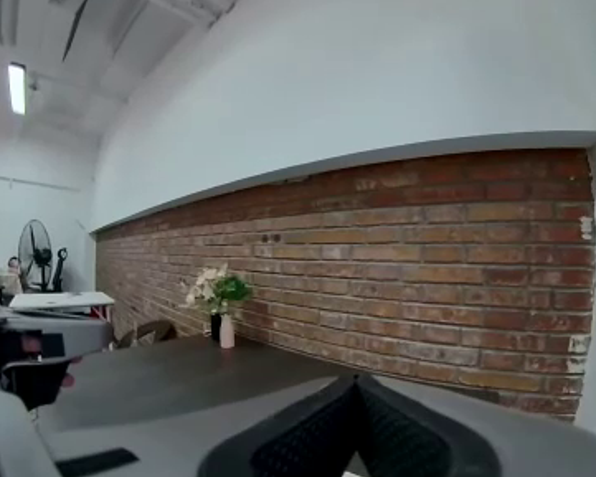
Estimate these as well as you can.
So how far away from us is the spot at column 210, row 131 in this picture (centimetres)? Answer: 123.8
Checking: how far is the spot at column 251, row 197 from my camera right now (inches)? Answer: 46.2
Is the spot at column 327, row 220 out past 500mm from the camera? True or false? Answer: True.
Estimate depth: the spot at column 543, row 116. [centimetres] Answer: 36.5
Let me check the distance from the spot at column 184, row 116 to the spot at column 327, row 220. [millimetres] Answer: 1273
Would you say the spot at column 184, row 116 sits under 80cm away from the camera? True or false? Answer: False.
